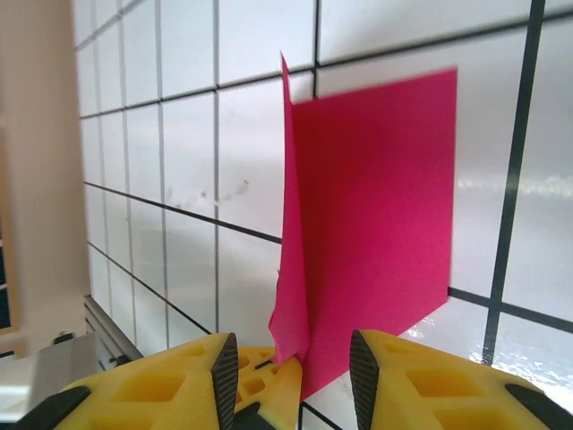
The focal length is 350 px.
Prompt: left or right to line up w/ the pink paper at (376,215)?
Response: Right.

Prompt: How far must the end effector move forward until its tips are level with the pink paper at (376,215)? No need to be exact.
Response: Approximately 3 inches.

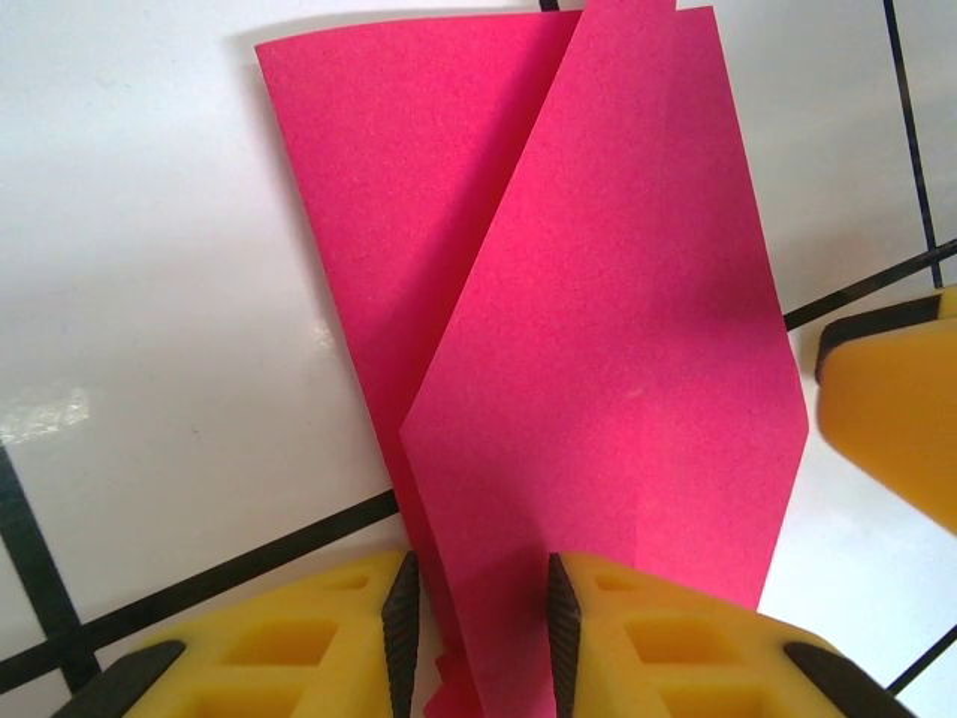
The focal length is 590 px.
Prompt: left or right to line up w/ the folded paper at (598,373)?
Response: Right.

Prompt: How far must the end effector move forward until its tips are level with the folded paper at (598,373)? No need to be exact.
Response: Approximately 1 inch.

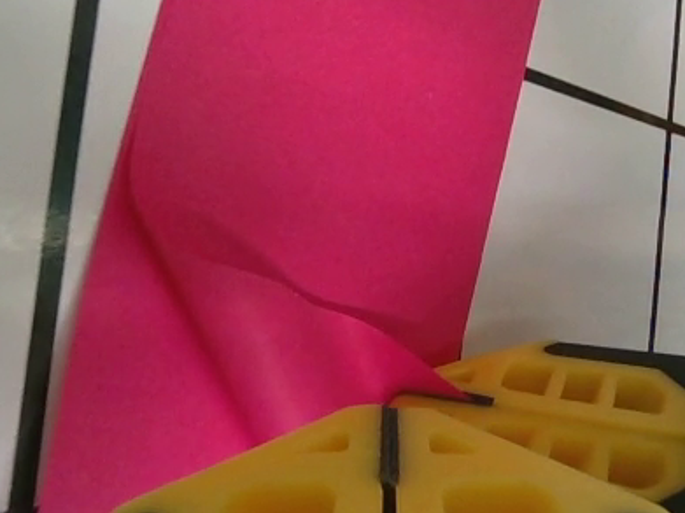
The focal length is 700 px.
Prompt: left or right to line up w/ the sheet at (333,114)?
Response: Left.

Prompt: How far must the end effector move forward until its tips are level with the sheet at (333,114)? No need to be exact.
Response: Approximately 3 inches.

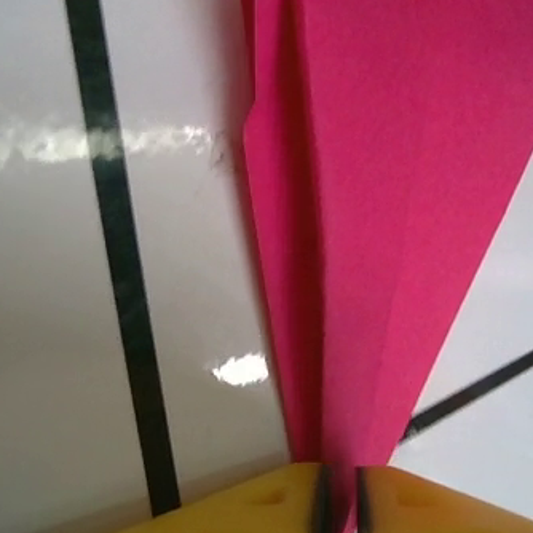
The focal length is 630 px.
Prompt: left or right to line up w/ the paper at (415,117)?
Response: Right.

